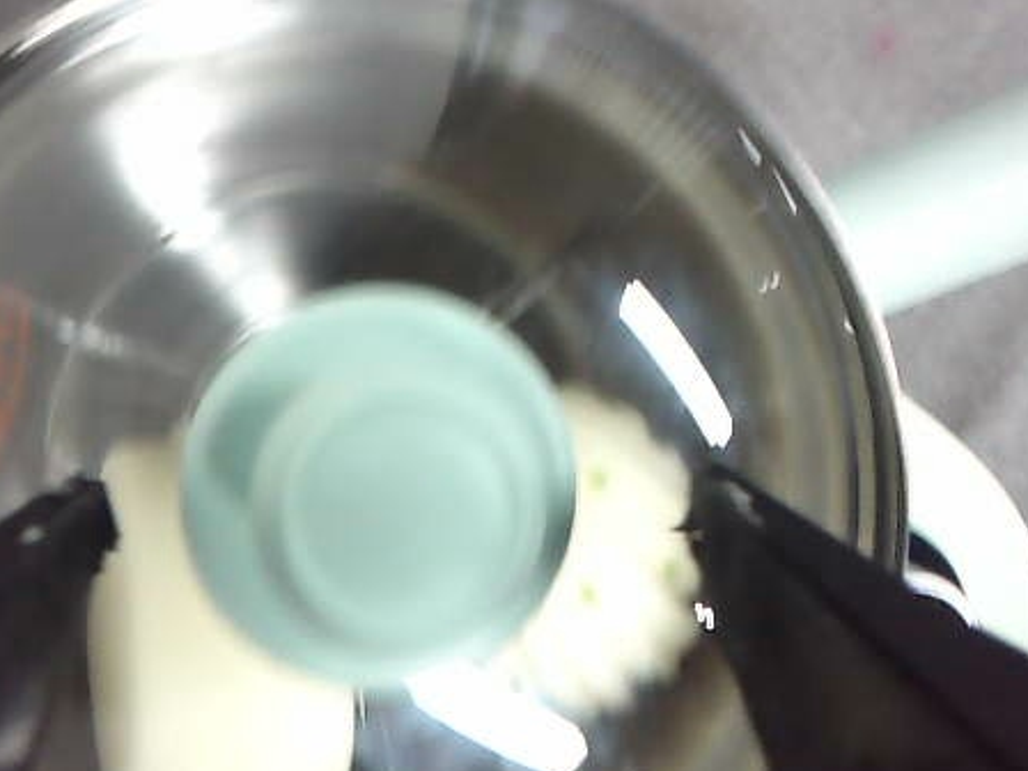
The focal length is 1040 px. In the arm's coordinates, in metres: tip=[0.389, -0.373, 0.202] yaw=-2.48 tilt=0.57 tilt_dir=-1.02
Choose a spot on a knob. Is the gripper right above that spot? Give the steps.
Knob: pixel (382, 485)
Going straight down, the gripper lands at: (406, 504)
Gap right in the image ~ -0.004 m
Gap up in the image ~ 0.003 m
Image right, in the arm's axes = (cos(yaw), sin(yaw)) = (cos(-2.48), sin(-2.48)) = (-0.789, -0.614)
Image up, in the arm's axes = (-sin(yaw), cos(yaw)) = (0.614, -0.789)
Move = gap right * image right + gap up * image up = -0.004 * (-0.789, -0.614) + 0.003 * (0.614, -0.789) = (0.005, 0.000) m
Goal = tip + move = (0.389, -0.373) + (0.005, 0.000) = (0.394, -0.373) m
Distance to move = sqrt(0.005**2 + 0.000**2) = 0.005 m
Lined up (within 0.02 m)? 0.005 < 0.02, so yes
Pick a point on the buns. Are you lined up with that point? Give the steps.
Buns: pixel (622, 554)
Going straight down, the gripper lands at: (406, 504)
Gap right in the image ~ 0.039 m
Gap up in the image ~ -0.010 m
Image right, in the arm's axes = (cos(yaw), sin(yaw)) = (cos(-2.48), sin(-2.48)) = (-0.789, -0.614)
Image up, in the arm's axes = (-sin(yaw), cos(yaw)) = (0.614, -0.789)
Move = gap right * image right + gap up * image up = 0.039 * (-0.789, -0.614) + (-0.010) * (0.614, -0.789) = (-0.037, -0.016) m
Goal = tip + move = (0.389, -0.373) + (-0.037, -0.016) = (0.352, -0.389) m
Distance to move = sqrt((-0.037)**2 + (-0.016)**2) = 0.040 m
Lined up (within 0.02 m)? 0.040 >= 0.02, so no
